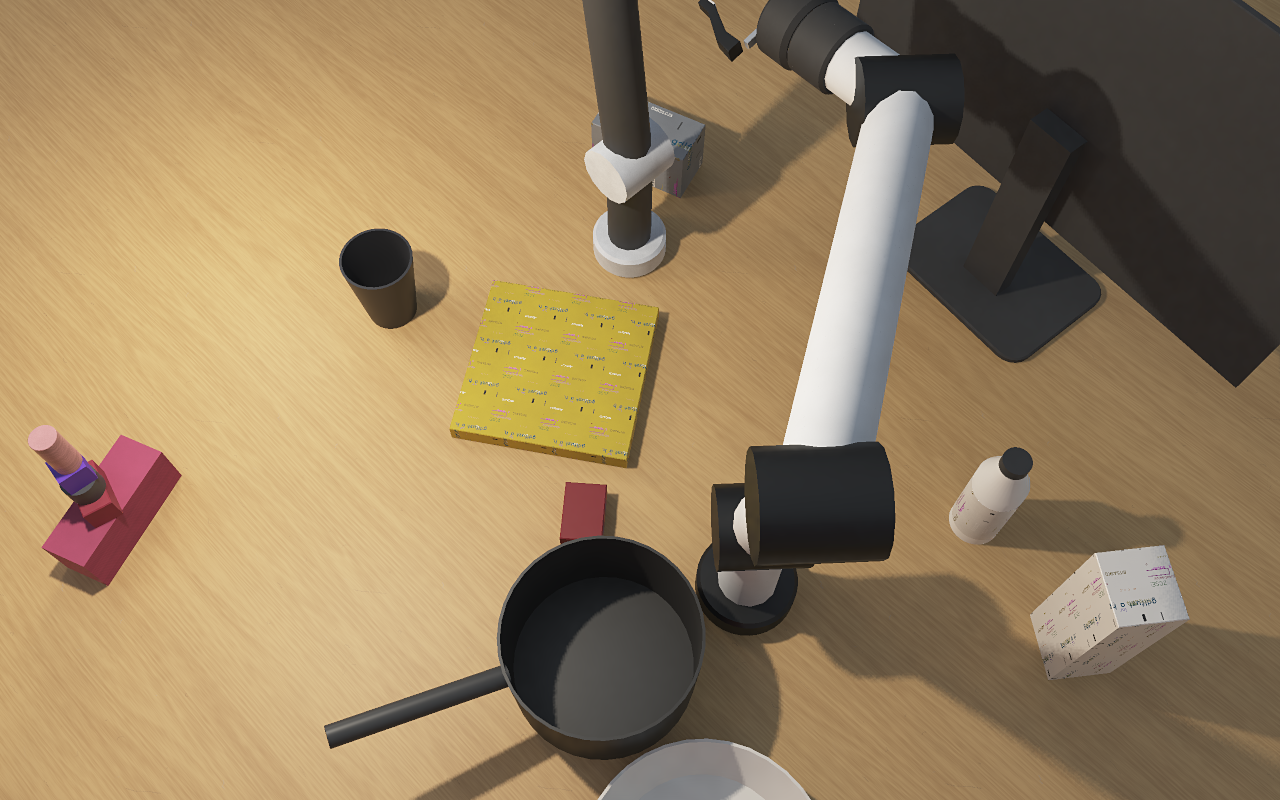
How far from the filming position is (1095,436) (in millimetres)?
1336

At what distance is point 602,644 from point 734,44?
0.623 m

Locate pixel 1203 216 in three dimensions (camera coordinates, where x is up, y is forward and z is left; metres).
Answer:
(0.176, 1.112, -0.541)

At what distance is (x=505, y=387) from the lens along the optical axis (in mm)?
1332

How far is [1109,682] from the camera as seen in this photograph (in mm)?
1206

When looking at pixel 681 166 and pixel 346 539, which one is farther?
pixel 681 166

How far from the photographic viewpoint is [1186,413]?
4.430 ft

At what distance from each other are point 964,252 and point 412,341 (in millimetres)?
687

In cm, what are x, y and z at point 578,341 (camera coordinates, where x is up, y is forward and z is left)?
(6.9, 136.1, 7.2)

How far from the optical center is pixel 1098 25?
108.5 cm

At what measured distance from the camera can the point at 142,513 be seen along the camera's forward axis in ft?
4.123

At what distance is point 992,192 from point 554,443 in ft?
2.153

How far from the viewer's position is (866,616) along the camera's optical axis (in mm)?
1237

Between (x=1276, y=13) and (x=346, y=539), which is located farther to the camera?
(x=1276, y=13)

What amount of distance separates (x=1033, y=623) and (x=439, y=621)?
0.631 m

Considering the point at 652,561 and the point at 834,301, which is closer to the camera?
the point at 834,301

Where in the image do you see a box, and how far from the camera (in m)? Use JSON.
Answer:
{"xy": [1108, 612], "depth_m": 1.050}

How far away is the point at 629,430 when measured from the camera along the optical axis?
1308mm
